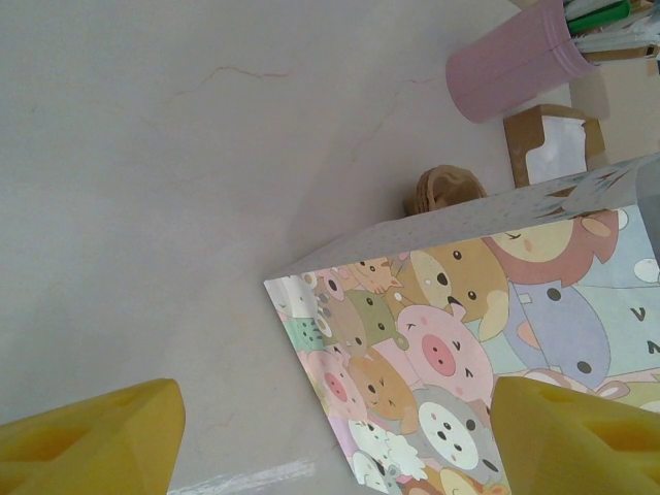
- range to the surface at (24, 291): 10.2 inches
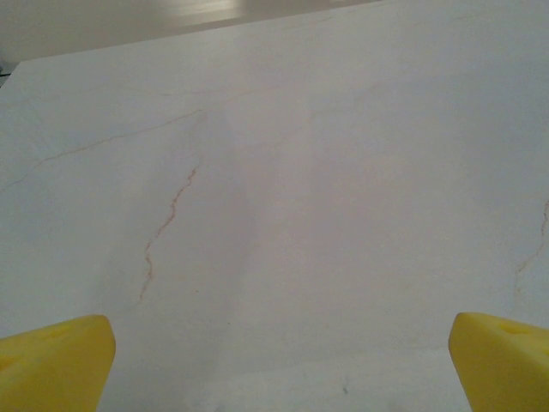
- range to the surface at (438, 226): 7.1 inches
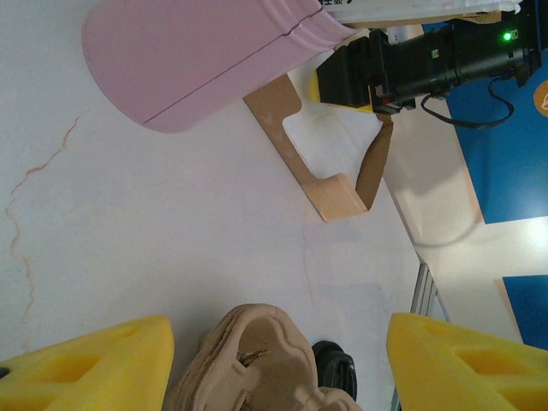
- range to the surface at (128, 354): 2.7 inches
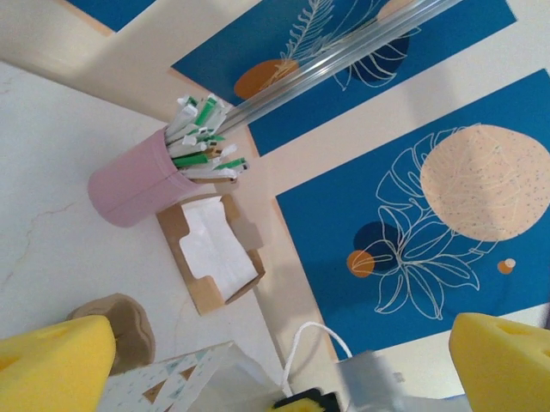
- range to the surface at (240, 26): 23.9 inches
